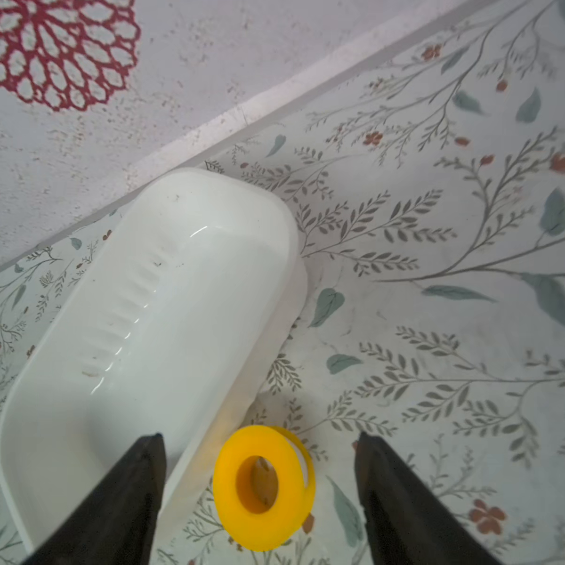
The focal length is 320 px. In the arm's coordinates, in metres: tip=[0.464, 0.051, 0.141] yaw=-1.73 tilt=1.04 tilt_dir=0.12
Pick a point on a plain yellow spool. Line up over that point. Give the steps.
Plain yellow spool: at (261, 528)
Where the gripper would land: (344, 464)
Error right in the picture: about -0.046 m
Error up in the picture: about -0.030 m
Picture right, in the arm's axes = (cos(yaw), sin(yaw)) = (cos(-1.73), sin(-1.73)) = (-0.159, -0.987)
Picture up, in the arm's axes = (-sin(yaw), cos(yaw)) = (0.987, -0.159)
Move = error right * picture right + error up * picture up = -0.046 * (-0.159, -0.987) + (-0.030) * (0.987, -0.159) = (-0.022, 0.050) m
Goal = tip + move = (0.464, 0.051) + (-0.022, 0.050) = (0.442, 0.101) m
Distance to move = sqrt((-0.022)^2 + 0.050^2) = 0.055 m
Already lined up (within 0.02 m)? 0.055 >= 0.02, so no
